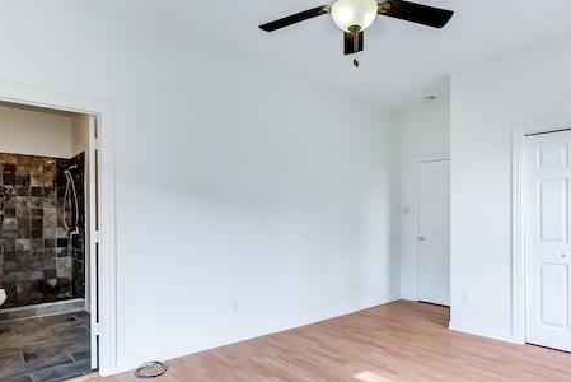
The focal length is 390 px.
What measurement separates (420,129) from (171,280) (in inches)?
150

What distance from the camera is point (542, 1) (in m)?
2.66

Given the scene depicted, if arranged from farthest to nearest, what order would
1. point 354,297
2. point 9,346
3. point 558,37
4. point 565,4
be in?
point 354,297 → point 9,346 → point 558,37 → point 565,4

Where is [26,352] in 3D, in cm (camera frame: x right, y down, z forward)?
(-231, 145, 362)

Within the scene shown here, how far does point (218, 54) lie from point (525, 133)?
9.73 ft

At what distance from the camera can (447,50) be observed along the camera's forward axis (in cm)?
346

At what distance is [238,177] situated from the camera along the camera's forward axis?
381 centimetres

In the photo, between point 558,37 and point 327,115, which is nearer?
point 558,37

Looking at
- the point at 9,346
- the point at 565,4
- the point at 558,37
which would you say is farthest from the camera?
the point at 9,346

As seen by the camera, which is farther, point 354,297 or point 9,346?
point 354,297

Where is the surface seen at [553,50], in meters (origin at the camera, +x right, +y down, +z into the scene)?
(2.38, -1.24, 3.29)

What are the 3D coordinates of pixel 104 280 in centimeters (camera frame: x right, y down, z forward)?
(-136, 69, 303)

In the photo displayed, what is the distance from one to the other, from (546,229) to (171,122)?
3.48 metres

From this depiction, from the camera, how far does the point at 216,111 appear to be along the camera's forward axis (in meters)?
3.69

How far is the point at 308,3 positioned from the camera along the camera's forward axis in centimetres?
280

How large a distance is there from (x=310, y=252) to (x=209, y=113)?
1.87 metres

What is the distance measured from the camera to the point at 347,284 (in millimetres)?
4748

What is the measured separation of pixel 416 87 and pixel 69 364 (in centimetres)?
437

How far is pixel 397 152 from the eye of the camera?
216 inches

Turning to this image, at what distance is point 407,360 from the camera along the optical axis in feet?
10.2

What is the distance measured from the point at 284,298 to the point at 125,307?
162 centimetres

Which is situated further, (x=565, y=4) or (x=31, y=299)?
(x=31, y=299)

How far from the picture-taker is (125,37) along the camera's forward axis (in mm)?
3215
